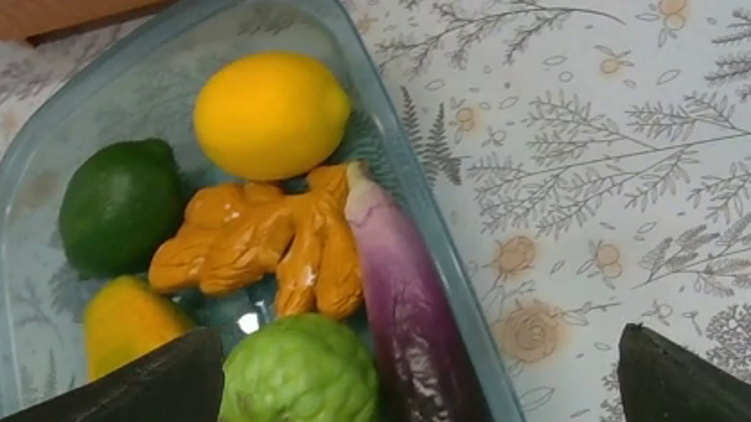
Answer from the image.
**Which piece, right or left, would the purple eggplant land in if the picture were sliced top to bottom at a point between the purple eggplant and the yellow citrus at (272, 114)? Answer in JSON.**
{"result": "right"}

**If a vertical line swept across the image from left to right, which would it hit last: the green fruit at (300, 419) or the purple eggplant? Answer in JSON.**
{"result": "the purple eggplant"}

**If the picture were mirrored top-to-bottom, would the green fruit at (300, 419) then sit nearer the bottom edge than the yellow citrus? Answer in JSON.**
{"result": "no"}

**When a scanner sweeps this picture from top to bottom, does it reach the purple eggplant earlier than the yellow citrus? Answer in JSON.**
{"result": "no"}

